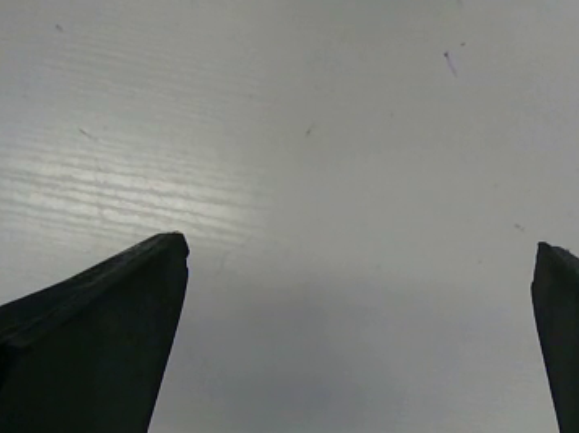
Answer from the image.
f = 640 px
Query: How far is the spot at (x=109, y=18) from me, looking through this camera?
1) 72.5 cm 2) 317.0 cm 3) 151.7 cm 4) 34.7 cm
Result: 4)
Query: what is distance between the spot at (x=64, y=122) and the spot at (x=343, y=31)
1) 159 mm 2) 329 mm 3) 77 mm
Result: 1)
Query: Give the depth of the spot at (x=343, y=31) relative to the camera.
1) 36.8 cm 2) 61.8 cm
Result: 1)
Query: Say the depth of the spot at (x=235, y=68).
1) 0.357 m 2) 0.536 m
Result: 1)
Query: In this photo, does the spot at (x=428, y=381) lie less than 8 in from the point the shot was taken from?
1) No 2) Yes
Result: 1)
